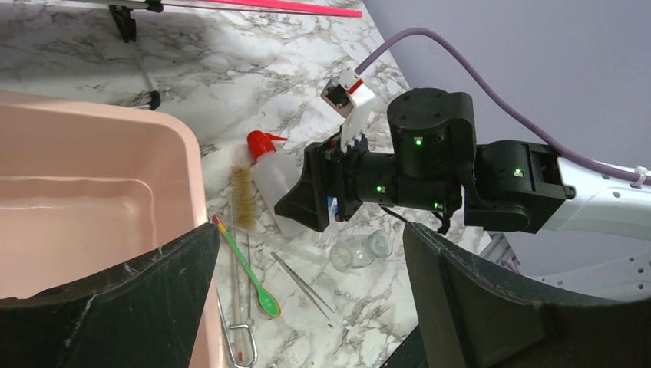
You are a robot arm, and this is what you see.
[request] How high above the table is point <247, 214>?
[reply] Approximately 16 millimetres
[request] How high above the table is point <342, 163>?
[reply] Approximately 162 millimetres
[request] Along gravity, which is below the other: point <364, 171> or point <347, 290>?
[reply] Point <347, 290>
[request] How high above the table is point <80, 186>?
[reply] Approximately 31 millimetres
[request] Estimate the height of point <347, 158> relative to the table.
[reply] Approximately 161 millimetres
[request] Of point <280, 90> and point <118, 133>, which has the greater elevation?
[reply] Point <118, 133>
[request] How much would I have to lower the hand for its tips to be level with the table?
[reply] Approximately 275 millimetres
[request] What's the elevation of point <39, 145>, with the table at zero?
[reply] Approximately 97 millimetres
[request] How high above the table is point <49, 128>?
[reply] Approximately 125 millimetres
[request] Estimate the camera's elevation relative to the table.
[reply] Approximately 394 millimetres
